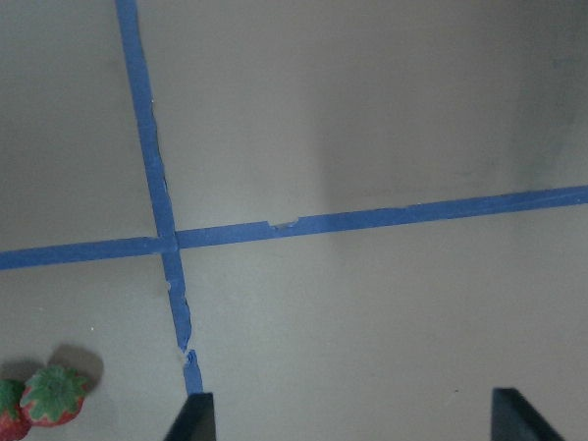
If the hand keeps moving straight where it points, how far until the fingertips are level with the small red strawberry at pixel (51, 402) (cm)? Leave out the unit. 6.9
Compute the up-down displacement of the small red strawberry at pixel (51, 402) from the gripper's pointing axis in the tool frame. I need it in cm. down 3.5
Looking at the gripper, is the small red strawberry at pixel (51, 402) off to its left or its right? left
